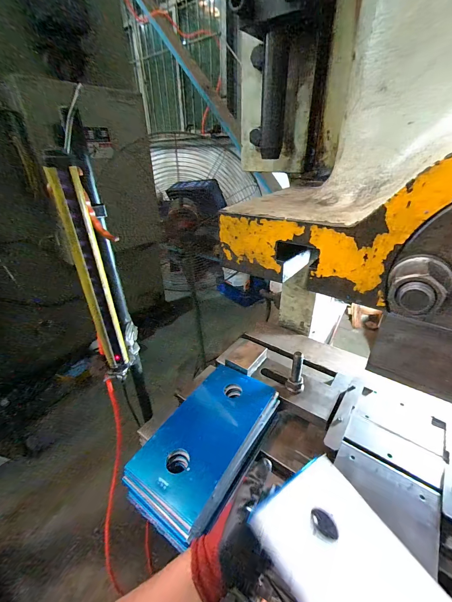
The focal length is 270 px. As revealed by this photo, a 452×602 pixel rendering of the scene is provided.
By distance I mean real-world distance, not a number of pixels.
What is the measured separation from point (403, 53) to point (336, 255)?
145mm

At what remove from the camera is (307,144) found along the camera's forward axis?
41.7 centimetres

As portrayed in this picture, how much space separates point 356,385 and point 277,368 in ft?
0.58

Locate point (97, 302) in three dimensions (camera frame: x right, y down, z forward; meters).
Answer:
(-0.214, 0.003, 0.443)

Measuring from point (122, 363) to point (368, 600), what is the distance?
495 mm

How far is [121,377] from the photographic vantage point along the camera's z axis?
1.755 ft

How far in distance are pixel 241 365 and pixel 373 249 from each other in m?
0.45

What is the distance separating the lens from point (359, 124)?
0.734 ft

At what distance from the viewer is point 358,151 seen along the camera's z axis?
23.1cm

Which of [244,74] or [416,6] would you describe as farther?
[244,74]

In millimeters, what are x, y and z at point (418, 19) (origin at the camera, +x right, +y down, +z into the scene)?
(129, -189, 178)

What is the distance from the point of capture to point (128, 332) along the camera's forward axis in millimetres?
551

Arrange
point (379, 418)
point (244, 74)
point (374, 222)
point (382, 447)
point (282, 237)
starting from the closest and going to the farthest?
point (374, 222) < point (282, 237) < point (244, 74) < point (382, 447) < point (379, 418)

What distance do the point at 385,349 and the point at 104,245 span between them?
49.9 centimetres

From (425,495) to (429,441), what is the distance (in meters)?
0.11

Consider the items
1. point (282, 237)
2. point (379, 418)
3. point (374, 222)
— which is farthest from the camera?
point (379, 418)

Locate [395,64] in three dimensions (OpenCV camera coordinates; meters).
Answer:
(0.123, -0.172, 0.193)

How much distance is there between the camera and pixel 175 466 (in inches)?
18.14

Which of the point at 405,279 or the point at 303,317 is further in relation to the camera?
the point at 303,317

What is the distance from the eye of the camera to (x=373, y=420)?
0.52 meters

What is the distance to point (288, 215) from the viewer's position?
9.33 inches

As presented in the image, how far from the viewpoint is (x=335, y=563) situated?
36.3 centimetres

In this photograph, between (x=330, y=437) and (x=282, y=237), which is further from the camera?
(x=330, y=437)
